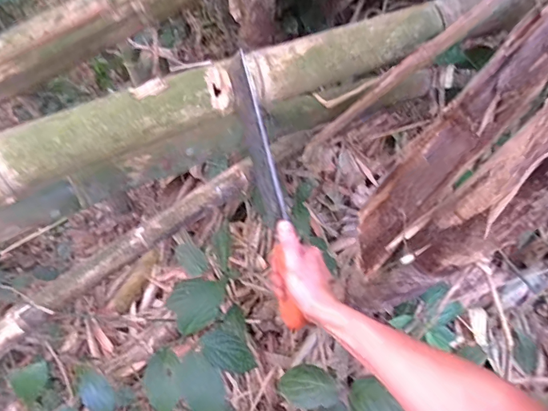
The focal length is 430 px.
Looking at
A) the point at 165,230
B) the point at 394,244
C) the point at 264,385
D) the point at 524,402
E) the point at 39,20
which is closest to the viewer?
the point at 524,402

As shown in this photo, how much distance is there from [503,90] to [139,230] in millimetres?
821

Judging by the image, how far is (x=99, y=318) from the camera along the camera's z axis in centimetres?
164.9

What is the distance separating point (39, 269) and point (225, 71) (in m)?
2.10

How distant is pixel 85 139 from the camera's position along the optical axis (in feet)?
1.76

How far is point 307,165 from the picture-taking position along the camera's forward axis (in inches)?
62.24

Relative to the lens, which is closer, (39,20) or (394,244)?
(39,20)

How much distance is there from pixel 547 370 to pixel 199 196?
3.280 feet

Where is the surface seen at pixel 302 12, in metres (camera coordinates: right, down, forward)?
(0.095, -0.653, 1.465)

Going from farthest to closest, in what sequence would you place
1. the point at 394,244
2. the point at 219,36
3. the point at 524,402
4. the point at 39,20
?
1. the point at 219,36
2. the point at 394,244
3. the point at 39,20
4. the point at 524,402

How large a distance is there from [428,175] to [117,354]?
136.9cm

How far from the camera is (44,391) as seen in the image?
1448mm

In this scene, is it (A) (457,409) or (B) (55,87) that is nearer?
(A) (457,409)

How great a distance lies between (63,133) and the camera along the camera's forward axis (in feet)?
1.74

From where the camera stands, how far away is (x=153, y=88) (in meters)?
0.55

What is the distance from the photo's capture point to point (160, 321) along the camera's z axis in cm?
165.9

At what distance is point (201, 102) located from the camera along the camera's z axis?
0.57 meters

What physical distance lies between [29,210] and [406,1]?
1.51 m

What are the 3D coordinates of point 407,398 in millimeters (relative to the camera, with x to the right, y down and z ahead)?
(143, 208, 466)

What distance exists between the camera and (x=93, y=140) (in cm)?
54.1

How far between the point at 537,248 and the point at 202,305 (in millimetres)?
939

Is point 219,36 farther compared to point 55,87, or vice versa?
point 219,36

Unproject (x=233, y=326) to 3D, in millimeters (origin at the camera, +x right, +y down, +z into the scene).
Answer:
(-94, 280, 1000)
